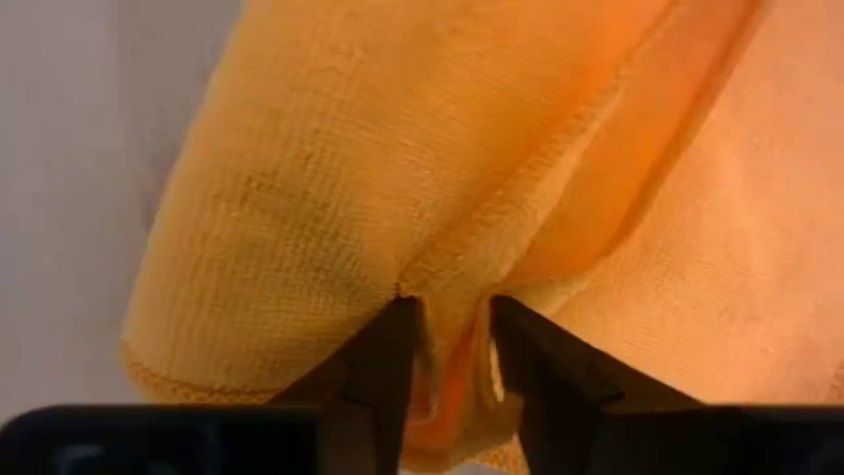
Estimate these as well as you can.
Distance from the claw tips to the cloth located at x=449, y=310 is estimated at 0.004 m.
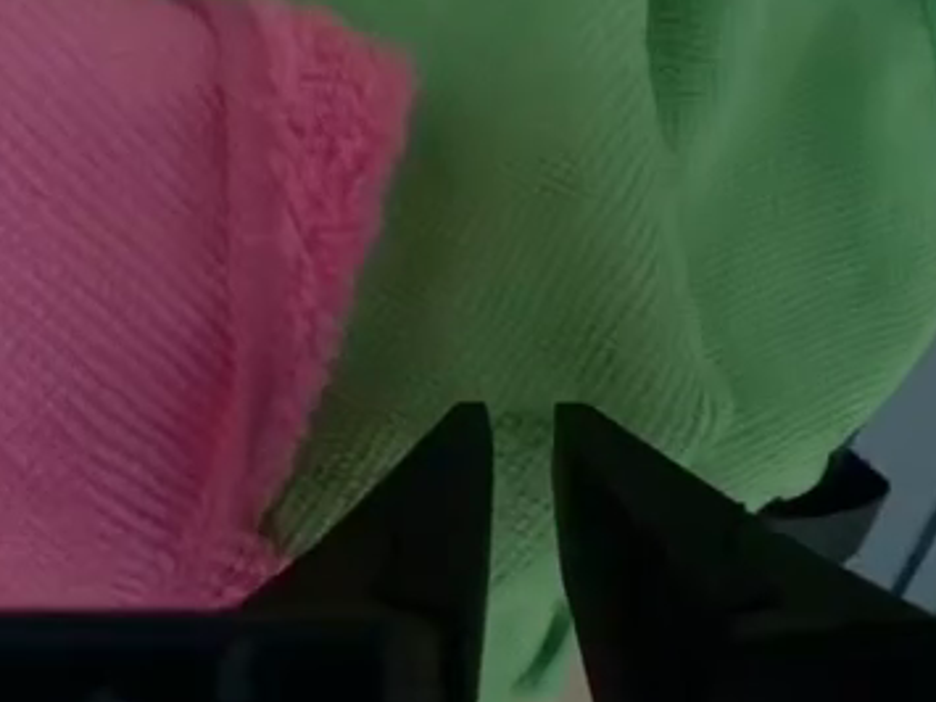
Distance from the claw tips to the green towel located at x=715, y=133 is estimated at 0.071 m.
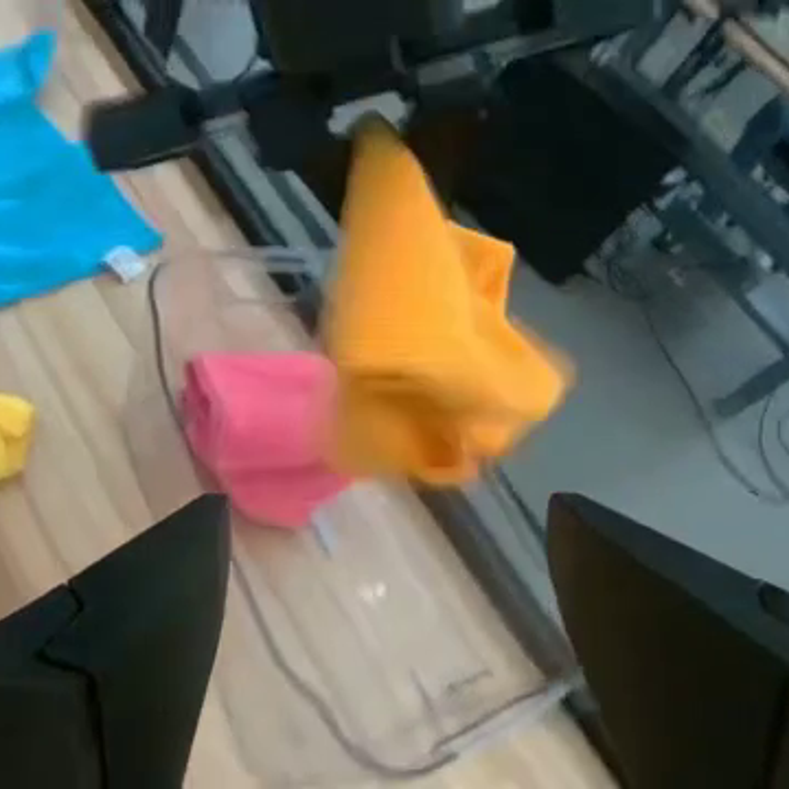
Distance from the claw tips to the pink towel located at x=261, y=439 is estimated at 0.271 m.
